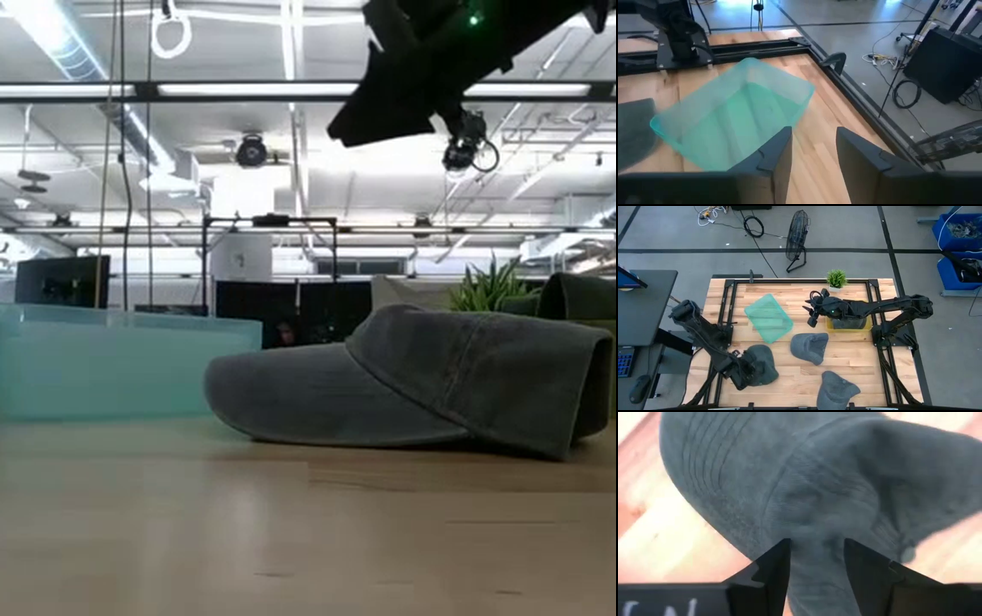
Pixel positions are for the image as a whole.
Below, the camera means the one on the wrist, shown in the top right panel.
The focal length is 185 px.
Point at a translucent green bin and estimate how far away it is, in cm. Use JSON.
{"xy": [738, 118], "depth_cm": 39.6}
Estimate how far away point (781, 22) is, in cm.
280.7
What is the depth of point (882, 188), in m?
0.060
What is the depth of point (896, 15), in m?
3.855
